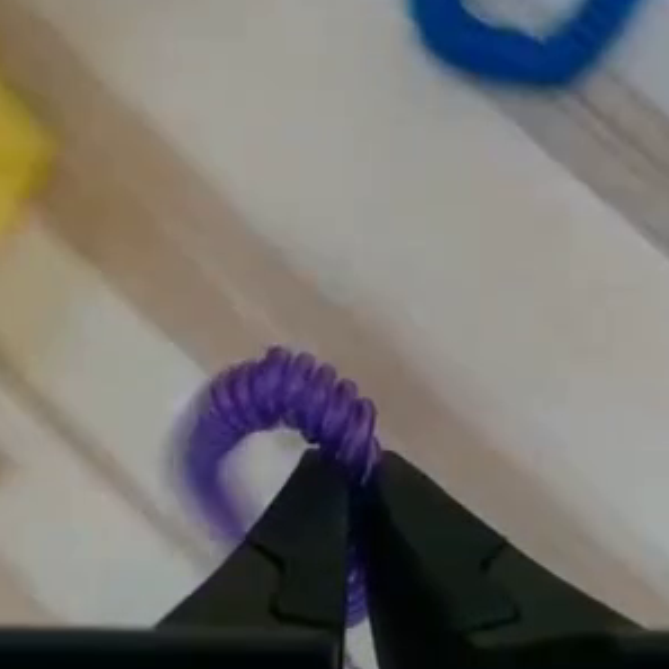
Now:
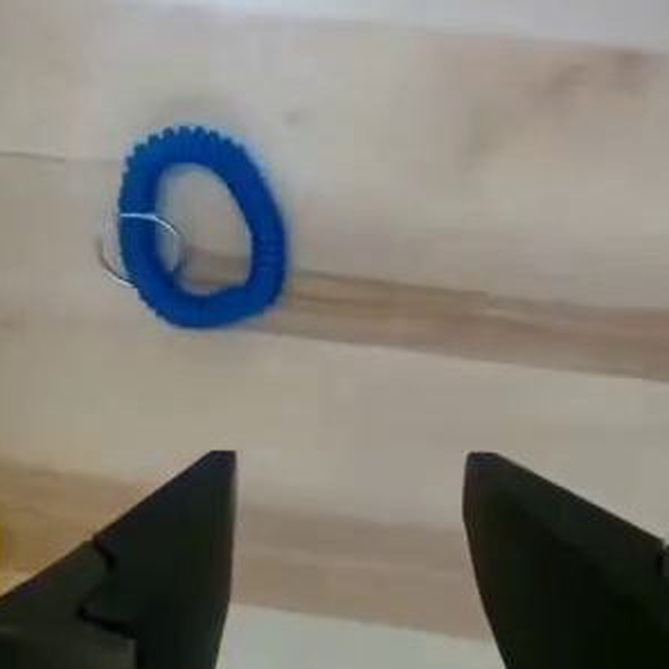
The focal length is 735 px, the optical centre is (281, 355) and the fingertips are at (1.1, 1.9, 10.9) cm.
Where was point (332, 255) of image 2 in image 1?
[668, 80]
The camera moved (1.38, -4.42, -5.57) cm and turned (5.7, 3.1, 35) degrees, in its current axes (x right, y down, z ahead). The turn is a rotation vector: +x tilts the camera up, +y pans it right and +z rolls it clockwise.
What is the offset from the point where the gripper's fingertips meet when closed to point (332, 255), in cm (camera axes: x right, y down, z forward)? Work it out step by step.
Same point in image 1: (668, 80)
Lens distortion: small
Without the rotation = (668, 80) rotated by (-5.7, -3.1, -35) degrees = (415, 13)
Disparity in y = 13 − 255 = -242 px
Pixels from centre = 13 − 355 = -342 px
Depth = (focal length × move down − pixels from centre × move ahead) ÷ disparity = (735 × (-4.42) − (-342) × (-5.57)) ÷ (-242) = (-3248.7 − 1904.94) ÷ (-242) = -5153.64 ÷ (-242) = 21.3 cm
Right of the camera = (x − centre x) × depth ÷ focal length = (332 − 281) × 21.3 ÷ 735 = 1.5 cm
Down from the camera = (y − centre y) × depth ÷ focal length = (255 − 355) × 21.3 ÷ 735 = -2.9 cm
From the fingertips = (right, down, depth) − fingertips = (1.5, -2.9, 21.3) − (1.1, 1.9, 10.9) = (0.4, -4.8, 10.4) cm
Between the fingers? no
